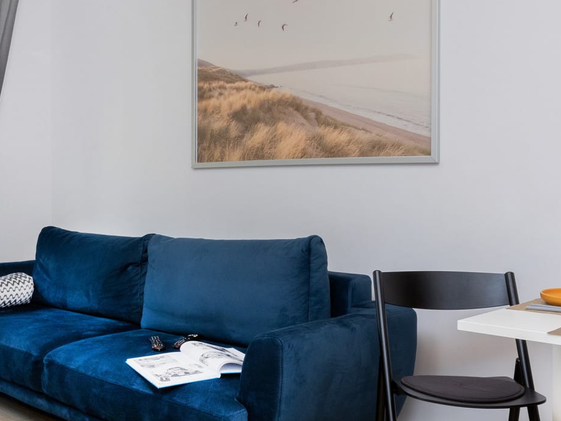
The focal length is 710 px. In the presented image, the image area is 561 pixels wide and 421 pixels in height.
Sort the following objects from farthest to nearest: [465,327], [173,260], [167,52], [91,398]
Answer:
[167,52]
[173,260]
[91,398]
[465,327]

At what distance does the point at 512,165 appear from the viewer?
3181 millimetres

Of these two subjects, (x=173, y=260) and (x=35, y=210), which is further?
(x=35, y=210)

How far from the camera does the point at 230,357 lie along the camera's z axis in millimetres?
2940

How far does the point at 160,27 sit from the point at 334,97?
1358mm

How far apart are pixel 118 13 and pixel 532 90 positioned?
263cm

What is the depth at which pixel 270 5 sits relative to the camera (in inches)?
150

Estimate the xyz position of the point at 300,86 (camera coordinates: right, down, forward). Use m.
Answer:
(0.08, -0.62, 3.70)

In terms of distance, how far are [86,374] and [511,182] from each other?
191 centimetres

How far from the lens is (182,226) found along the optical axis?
168 inches

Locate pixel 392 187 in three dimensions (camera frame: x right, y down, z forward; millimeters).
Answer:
(472, -105, 3463)

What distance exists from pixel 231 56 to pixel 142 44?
775 mm

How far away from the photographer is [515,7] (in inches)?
124

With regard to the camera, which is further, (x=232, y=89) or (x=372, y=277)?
(x=232, y=89)

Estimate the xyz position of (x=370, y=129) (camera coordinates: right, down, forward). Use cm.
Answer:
(39, -38, 350)

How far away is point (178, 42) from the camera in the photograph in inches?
167

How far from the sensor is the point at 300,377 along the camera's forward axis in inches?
102

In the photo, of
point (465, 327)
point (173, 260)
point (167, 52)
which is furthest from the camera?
point (167, 52)

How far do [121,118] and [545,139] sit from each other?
2529mm

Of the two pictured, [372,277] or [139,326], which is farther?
[139,326]

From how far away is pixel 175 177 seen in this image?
4300 millimetres

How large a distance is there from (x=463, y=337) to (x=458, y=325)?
3.66 feet

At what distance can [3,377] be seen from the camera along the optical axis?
3341 millimetres
